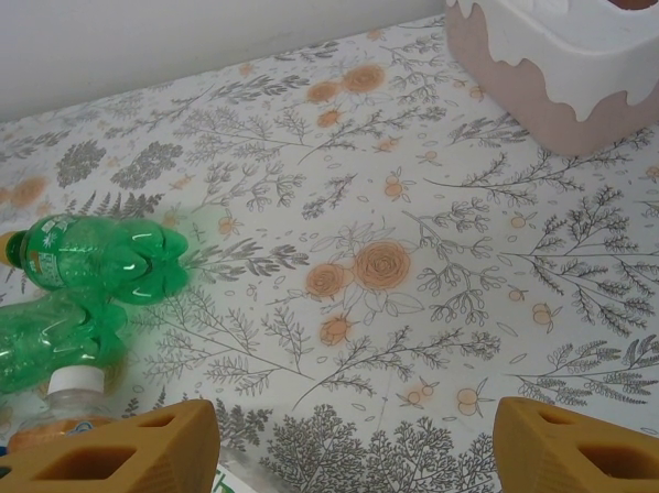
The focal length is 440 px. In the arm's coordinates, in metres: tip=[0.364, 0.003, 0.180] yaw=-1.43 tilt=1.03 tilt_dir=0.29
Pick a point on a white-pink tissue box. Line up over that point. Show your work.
White-pink tissue box: pixel (574, 66)
Going straight down, the gripper lands at: (431, 484)
Gap right in the picture: about 0.107 m
Gap up in the picture: about 0.202 m
Picture right, in the arm's axes = (cos(yaw), sin(yaw)) = (cos(-1.43), sin(-1.43)) = (0.140, -0.990)
Picture up, in the arm's axes = (-sin(yaw), cos(yaw)) = (0.990, 0.140)
Move = gap right * picture right + gap up * picture up = 0.107 * (0.140, -0.990) + 0.202 * (0.990, 0.140) = (0.215, -0.078) m
Target = tip + move = (0.364, 0.003) + (0.215, -0.078) = (0.579, -0.075) m
Length of the move = sqrt(0.215^2 + (-0.078)^2) = 0.229 m
Lined up before moving (within 0.02 m)? 0.229 >= 0.02, so no
